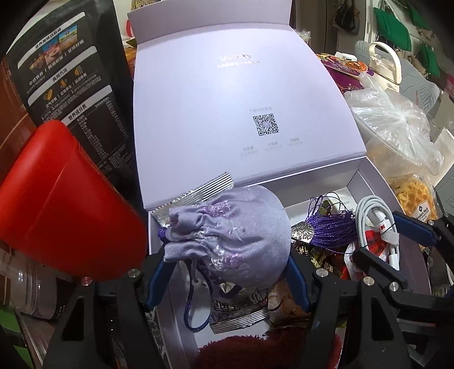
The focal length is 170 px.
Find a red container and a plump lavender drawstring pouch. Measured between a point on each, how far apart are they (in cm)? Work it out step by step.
Red container: pixel (88, 224), depth ≈ 8.9 cm
Plump lavender drawstring pouch: pixel (238, 232), depth ≈ 7.7 cm
Difference across the image ≈ 9.9 cm
Depth difference = 8.9 - 7.7 = 1.2 cm
Straight-line distance = √(difference across the image² + depth difference²) = √(9.9² + 1.2²) = 10.0 cm
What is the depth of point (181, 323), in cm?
10.4
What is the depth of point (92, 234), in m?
0.093
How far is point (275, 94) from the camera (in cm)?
13.7
